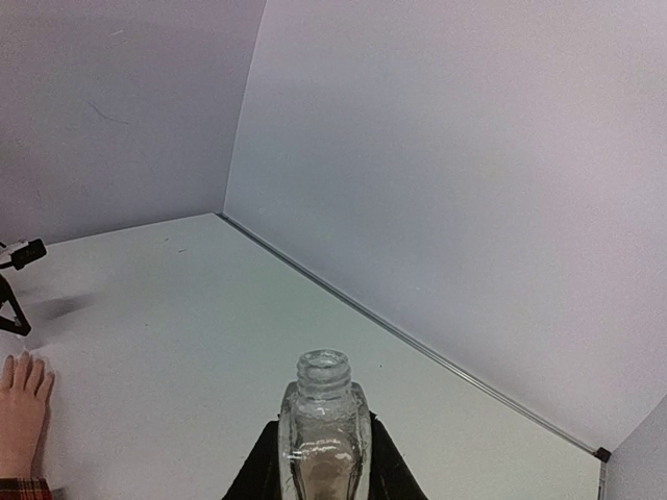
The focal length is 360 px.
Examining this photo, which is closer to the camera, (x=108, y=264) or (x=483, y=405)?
(x=483, y=405)

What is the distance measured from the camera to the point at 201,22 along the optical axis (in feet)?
2.28

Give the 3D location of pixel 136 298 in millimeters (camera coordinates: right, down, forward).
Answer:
(-339, 85, 578)

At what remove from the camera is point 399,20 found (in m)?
0.60

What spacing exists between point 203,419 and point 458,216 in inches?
20.65

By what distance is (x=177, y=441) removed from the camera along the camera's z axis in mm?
371

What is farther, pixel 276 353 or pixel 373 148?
pixel 373 148

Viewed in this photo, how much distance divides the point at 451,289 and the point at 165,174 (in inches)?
28.27

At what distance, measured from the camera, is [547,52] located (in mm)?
451

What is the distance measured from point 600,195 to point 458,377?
1.327 feet

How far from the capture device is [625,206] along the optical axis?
0.43 meters

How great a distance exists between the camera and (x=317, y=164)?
789 millimetres

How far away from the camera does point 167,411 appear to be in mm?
403

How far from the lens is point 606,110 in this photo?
1.361 feet

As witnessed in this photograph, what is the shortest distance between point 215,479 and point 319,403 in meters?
0.37

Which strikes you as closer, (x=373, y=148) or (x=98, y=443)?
(x=98, y=443)

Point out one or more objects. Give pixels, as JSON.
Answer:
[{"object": "small clear bottle", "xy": [325, 421]}]

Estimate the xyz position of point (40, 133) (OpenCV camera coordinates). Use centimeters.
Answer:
(-57.8, -23.7, 54.1)
